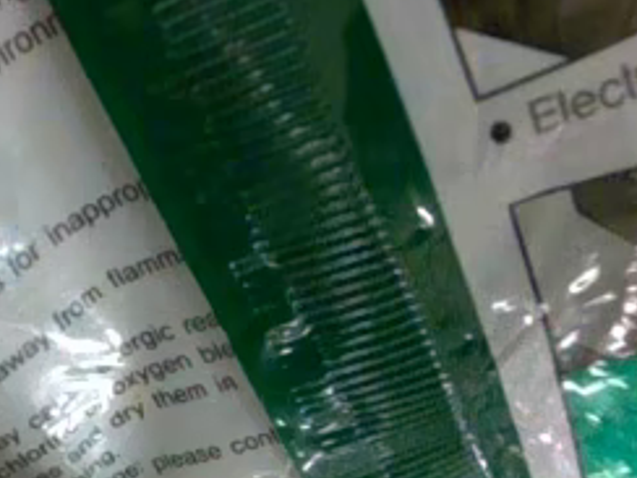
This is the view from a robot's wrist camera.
Depth estimate for the spot at column 77, row 432, please. [centimeters] Leave out the unit.
Answer:
8.4
checking depth order, the spot at column 429, row 461 or the spot at column 1, row 267 nearer the camera?
Answer:
spot at column 1, row 267
What's the depth to the spot at column 562, row 416 (centimeters)? Leave out the unit.
Answer:
10.3
i need the depth for the spot at column 343, row 199
[centimeters] Leave out the unit.
Answer:
8.3
